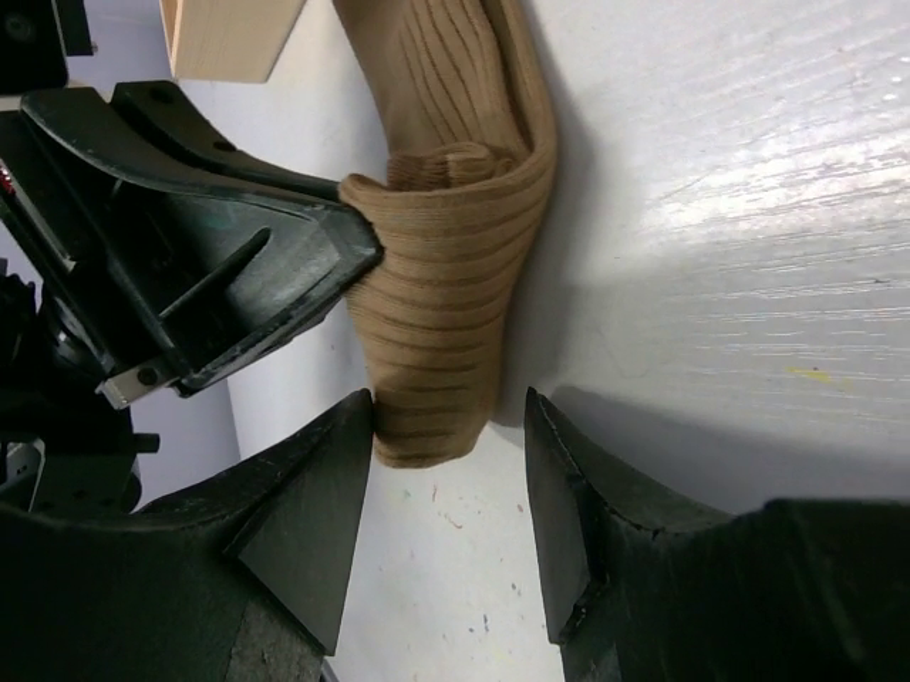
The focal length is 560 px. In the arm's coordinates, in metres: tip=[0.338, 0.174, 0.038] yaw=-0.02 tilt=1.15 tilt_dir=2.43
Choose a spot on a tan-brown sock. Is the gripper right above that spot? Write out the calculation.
Tan-brown sock: pixel (450, 64)
Where the gripper would land: (459, 404)
Error right in the image ≈ -0.023 m
Error up in the image ≈ 0.091 m
Image right, in the arm's axes = (cos(yaw), sin(yaw)) = (cos(-0.02), sin(-0.02)) = (1.000, -0.020)
Image up, in the arm's axes = (-sin(yaw), cos(yaw)) = (0.020, 1.000)
Move = error right × image right + error up × image up = -0.023 × (1.000, -0.020) + 0.091 × (0.020, 1.000) = (-0.021, 0.091) m
Target = tip + move = (0.338, 0.174) + (-0.021, 0.091) = (0.317, 0.265) m
Distance to move = √((-0.021)² + 0.091²) = 0.093 m
Lined up (within 0.02 m)? 0.093 ≥ 0.02, so no
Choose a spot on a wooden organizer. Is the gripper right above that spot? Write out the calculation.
Wooden organizer: pixel (219, 39)
Where the gripper would land: (459, 404)
Error right in the image ≈ -0.223 m
Error up in the image ≈ 0.137 m
Image right, in the arm's axes = (cos(yaw), sin(yaw)) = (cos(-0.02), sin(-0.02)) = (1.000, -0.020)
Image up, in the arm's axes = (-sin(yaw), cos(yaw)) = (0.020, 1.000)
Move = error right × image right + error up × image up = -0.223 × (1.000, -0.020) + 0.137 × (0.020, 1.000) = (-0.220, 0.141) m
Target = tip + move = (0.338, 0.174) + (-0.220, 0.141) = (0.118, 0.315) m
Distance to move = √((-0.220)² + 0.141²) = 0.261 m
Lined up (within 0.02 m)? 0.261 ≥ 0.02, so no
